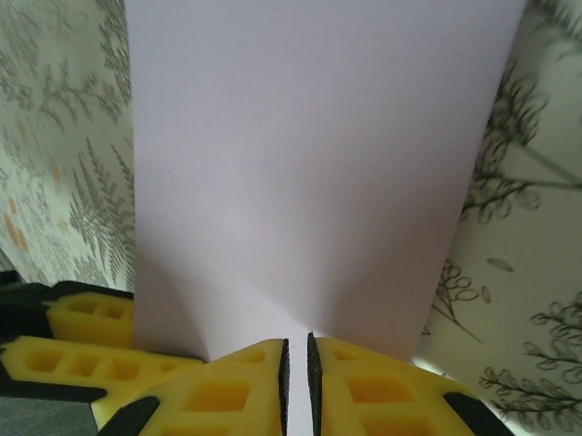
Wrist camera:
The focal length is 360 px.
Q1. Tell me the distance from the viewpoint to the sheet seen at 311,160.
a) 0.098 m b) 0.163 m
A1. a

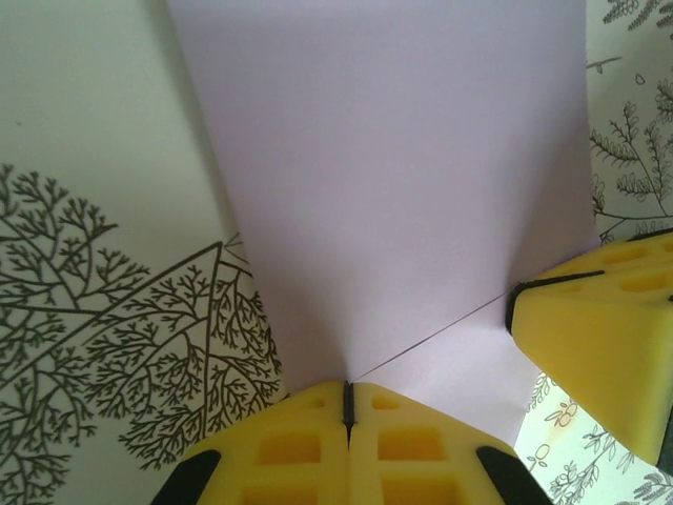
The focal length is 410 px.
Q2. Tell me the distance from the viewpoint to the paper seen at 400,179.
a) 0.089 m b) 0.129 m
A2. a

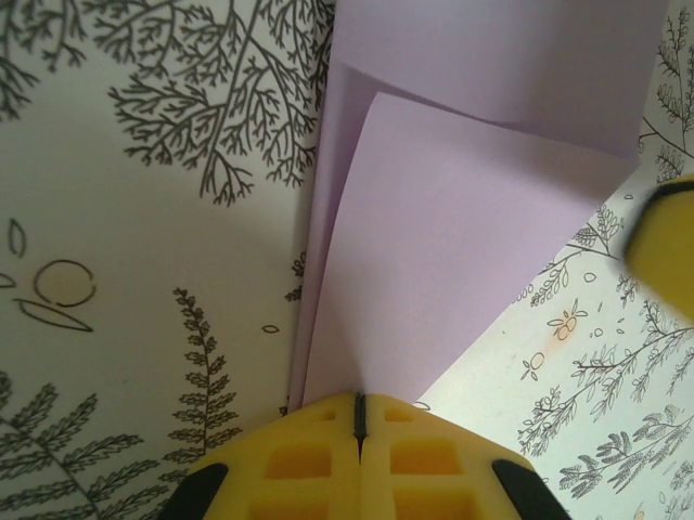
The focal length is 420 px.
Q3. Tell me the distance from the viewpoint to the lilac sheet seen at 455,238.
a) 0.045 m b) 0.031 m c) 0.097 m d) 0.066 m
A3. c

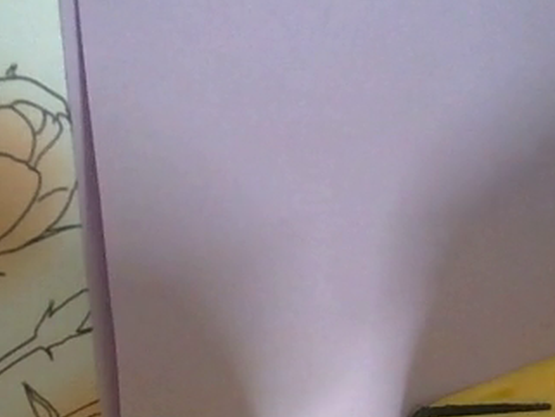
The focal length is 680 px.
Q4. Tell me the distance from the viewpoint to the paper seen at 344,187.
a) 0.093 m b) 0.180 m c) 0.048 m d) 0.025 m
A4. a

